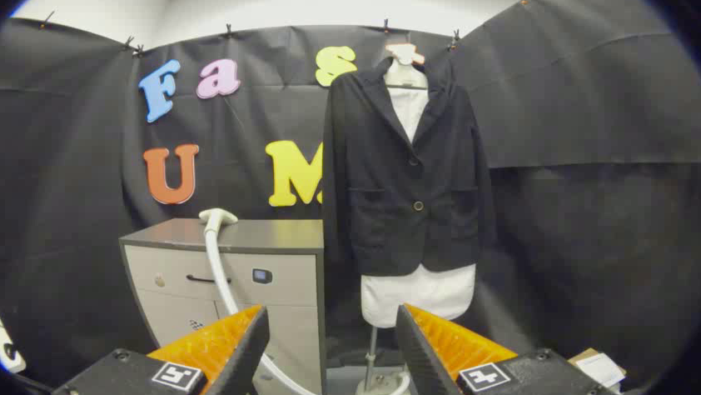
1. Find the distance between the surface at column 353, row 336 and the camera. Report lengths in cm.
approx. 104.0 cm
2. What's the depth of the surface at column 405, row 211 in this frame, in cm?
approx. 64.8 cm
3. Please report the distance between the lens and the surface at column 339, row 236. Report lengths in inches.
approx. 27.0 in
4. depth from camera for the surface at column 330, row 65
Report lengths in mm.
approx. 1074 mm
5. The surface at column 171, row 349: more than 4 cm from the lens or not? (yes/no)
yes
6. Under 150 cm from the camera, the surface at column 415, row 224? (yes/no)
yes
